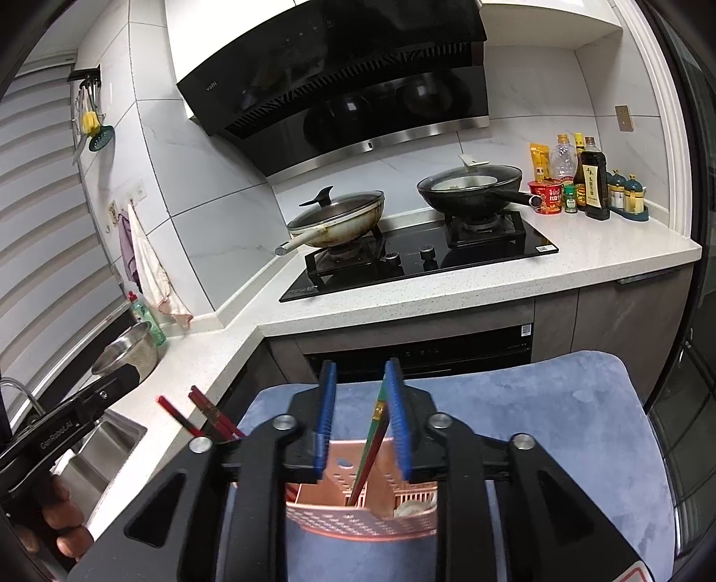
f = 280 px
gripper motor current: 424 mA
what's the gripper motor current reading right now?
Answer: the gripper motor current is 424 mA.
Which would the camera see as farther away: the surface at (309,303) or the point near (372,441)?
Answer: The surface at (309,303).
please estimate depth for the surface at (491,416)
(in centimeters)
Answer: 33.3 cm.
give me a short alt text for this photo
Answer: wrist-camera view of a gripper working over a pink basket in a kitchen.
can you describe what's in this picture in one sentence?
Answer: a gripper with blue-tipped fingers reaches over a pink basket with chopsticks on a blue-covered surface, in a kitchen with pans on a black stove, a range hood and bottles on a white counter.
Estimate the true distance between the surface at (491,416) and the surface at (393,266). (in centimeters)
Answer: 46.0 cm.
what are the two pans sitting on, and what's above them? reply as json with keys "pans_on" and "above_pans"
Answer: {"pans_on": "black stove", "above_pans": "black range hood"}
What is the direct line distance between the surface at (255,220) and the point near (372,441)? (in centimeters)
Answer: 96.3 cm.
